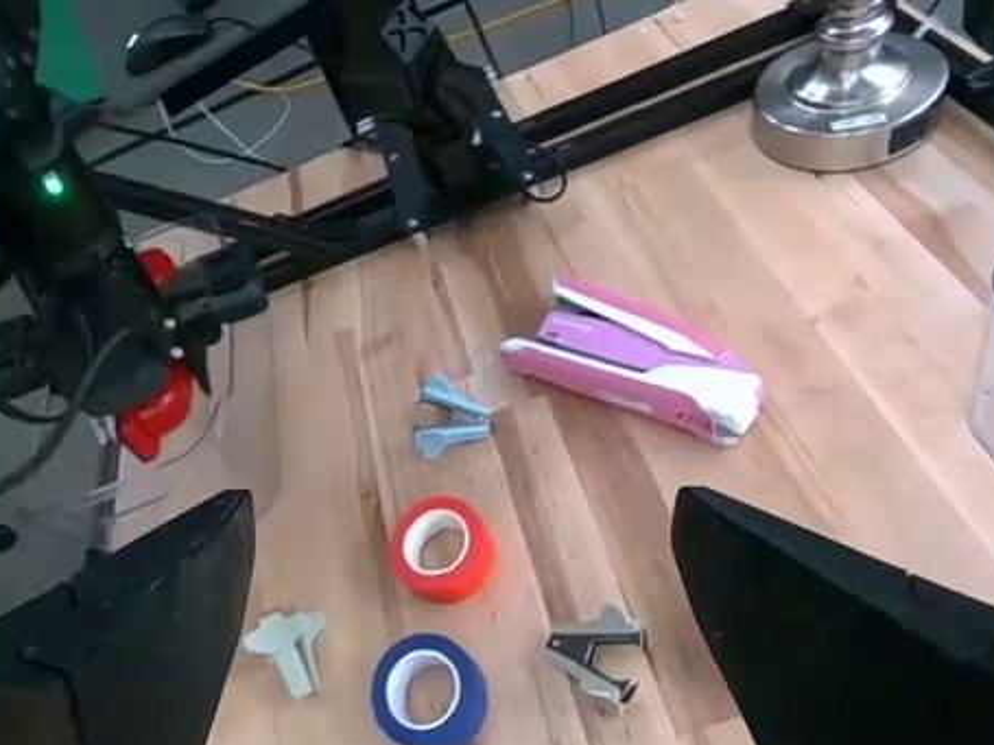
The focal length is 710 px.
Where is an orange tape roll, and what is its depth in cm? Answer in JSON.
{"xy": [442, 514], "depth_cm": 45.1}
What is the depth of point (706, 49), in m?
0.649
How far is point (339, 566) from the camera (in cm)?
48.2
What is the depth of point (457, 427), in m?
0.500
